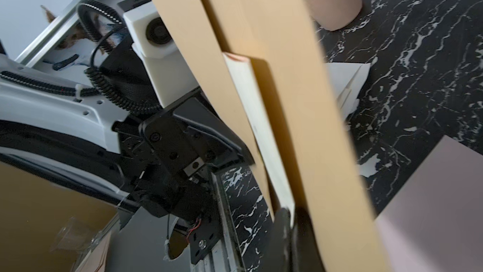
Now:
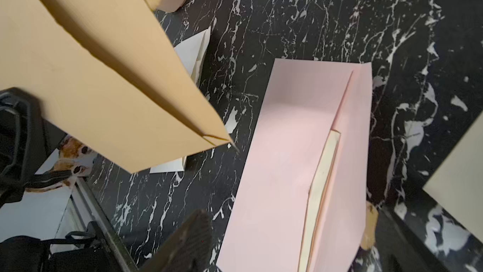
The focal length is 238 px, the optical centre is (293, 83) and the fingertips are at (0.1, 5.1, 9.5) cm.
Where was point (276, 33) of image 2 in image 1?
[452, 109]
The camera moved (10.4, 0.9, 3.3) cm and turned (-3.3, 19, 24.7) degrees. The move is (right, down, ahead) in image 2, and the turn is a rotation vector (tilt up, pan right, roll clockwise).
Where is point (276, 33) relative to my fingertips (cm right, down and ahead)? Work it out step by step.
In image 1: (452, 109)
Lens distortion: small
Without the rotation = (452, 109) rotated by (3.3, -19, -24.7) degrees = (352, 49)
Disparity in x = 352 - 276 = 76 px
Pixels from centre = 352 - 293 = 59 px
Depth = (focal length × move right - pixels from centre × move ahead) / disparity = (238 × 10.4 - 59 × 3.3) / 76 = (2475.2 - 194.7) / 76 = 2280.5 / 76 = 30.0 cm
Right of the camera ≈ -2.1 cm
Down from the camera ≈ -6.0 cm
From the fingertips = (right, down, depth) - fingertips = (-2.1, -6.0, 30.0) - (0.1, 5.1, 9.5) = (-2.2, -11.1, 20.5) cm
Would closing now pinch that exact spot? no
